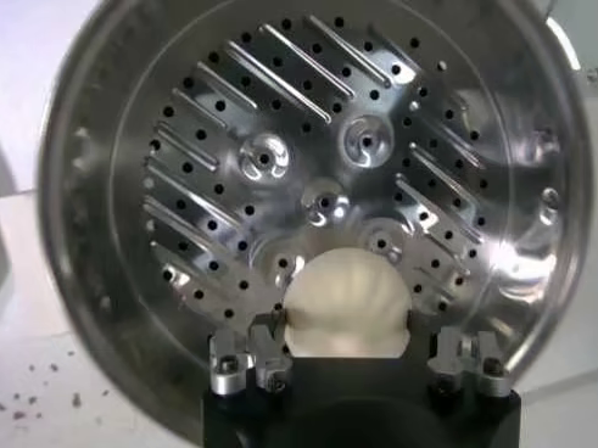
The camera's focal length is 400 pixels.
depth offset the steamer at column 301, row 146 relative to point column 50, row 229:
0.07m
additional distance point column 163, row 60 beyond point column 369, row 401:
0.12m
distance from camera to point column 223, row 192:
0.28m
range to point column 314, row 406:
0.14m
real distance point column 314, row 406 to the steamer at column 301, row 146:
0.18m
